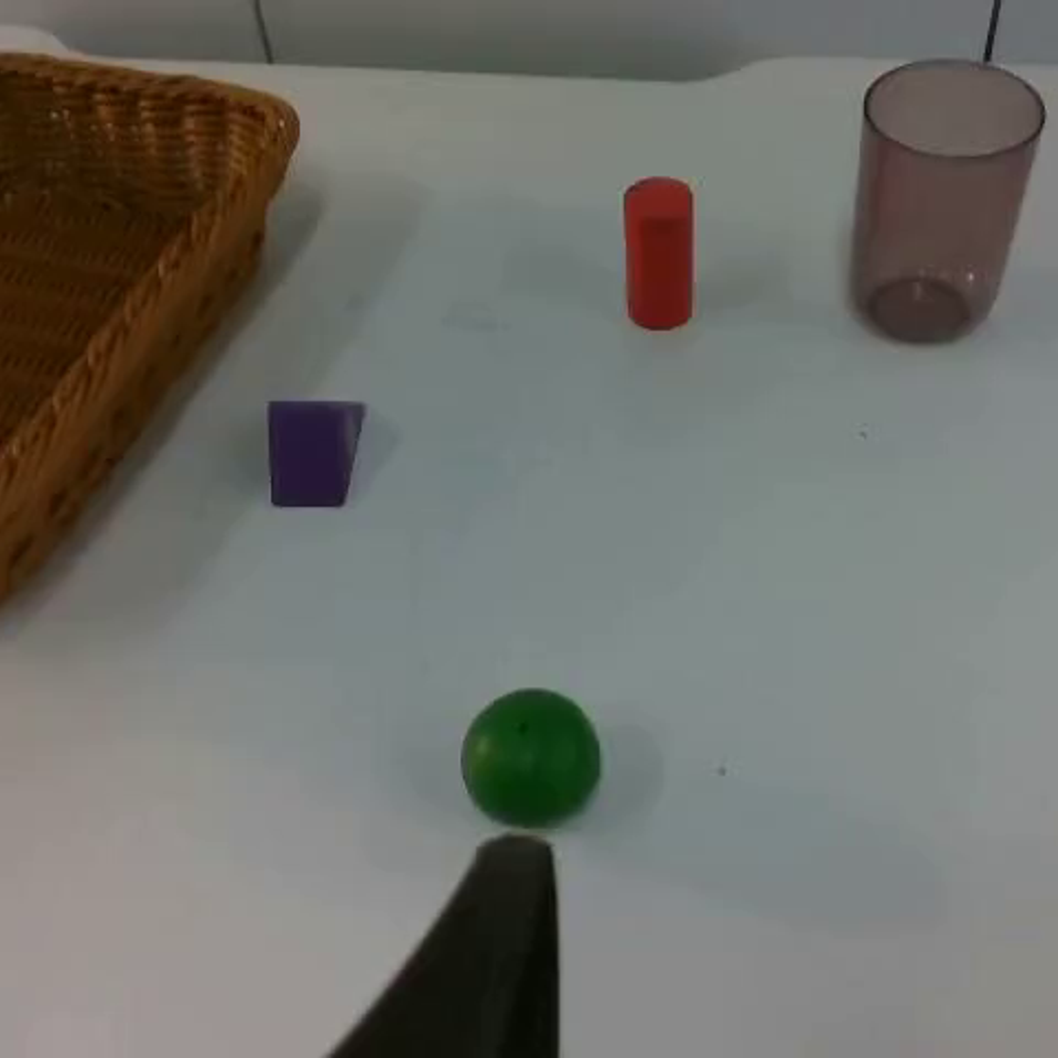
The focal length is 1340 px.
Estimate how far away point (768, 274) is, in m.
0.609
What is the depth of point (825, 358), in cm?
57.2
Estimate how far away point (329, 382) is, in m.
0.576
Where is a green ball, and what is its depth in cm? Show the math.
Position in the image: (532, 757)
Edge pixels: (461, 759), (602, 759)
Size in the image = 602 − 461 = 141 px
Real size ≈ 4.4 cm
Depth = focal length × real size / size in the image = 1340 × 4.4 / 141 = 41.8 cm
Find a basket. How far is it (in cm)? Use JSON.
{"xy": [67, 309], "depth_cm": 60.1}
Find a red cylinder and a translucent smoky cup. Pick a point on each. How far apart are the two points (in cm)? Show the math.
Red cylinder: at (660, 252), depth ≈ 55.9 cm
Translucent smoky cup: at (946, 199), depth ≈ 52.1 cm
Difference across the image ≈ 11.0 cm
Depth difference = 55.9 − 52.1 = 3.8 cm
Distance = √(difference across the image² + depth difference²) = √(11.0² + 3.8²) = 11.6 cm
